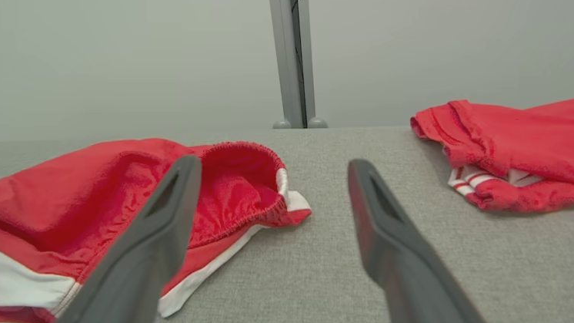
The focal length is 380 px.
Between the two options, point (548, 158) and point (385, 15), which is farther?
point (385, 15)

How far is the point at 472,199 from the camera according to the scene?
0.287m

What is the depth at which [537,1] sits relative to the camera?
0.581m

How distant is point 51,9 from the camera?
2.325 feet

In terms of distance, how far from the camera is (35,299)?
0.659 feet

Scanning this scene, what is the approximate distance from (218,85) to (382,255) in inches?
27.41

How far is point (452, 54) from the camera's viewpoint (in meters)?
0.642

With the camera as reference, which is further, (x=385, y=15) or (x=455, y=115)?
(x=385, y=15)

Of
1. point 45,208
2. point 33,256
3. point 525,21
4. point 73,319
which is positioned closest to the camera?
point 73,319

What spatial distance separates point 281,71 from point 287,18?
0.097m

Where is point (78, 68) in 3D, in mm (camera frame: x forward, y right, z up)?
(767, -437, 194)

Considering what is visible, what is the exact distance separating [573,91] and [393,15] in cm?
33.7

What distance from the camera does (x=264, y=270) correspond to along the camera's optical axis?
0.250 m

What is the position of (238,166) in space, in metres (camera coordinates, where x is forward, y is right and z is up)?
(0.281, -0.036, -0.003)

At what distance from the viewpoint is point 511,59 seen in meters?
0.632

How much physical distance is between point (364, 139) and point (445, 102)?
1.172ft

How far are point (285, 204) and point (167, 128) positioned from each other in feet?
1.978

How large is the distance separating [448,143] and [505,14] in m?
0.418

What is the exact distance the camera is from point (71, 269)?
0.698 feet

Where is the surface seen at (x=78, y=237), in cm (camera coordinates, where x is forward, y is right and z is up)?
(24.2, -13.5, -4.9)

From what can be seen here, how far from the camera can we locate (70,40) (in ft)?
2.419

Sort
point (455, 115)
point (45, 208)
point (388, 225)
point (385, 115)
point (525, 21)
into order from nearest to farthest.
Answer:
1. point (388, 225)
2. point (45, 208)
3. point (455, 115)
4. point (525, 21)
5. point (385, 115)

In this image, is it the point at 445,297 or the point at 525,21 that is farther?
the point at 525,21
